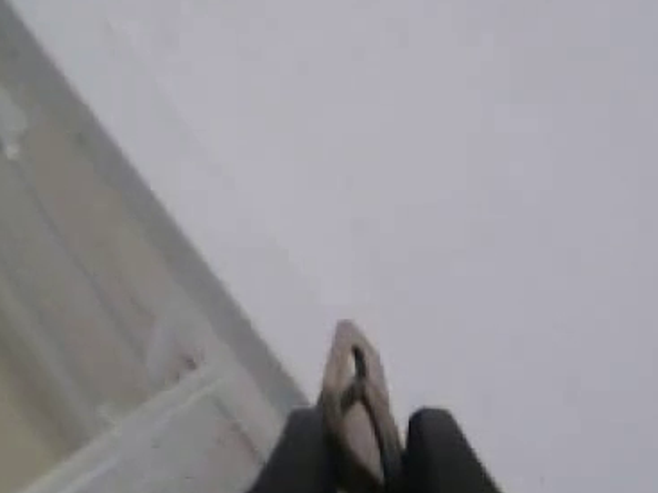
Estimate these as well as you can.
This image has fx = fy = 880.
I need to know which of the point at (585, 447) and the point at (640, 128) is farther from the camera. The point at (640, 128)
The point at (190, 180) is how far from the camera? Approximately 221mm
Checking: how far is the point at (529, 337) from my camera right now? Approximately 240mm
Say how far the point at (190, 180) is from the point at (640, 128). Approximately 162mm
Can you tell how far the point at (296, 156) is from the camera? Approximately 248mm
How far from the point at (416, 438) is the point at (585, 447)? Approximately 136mm
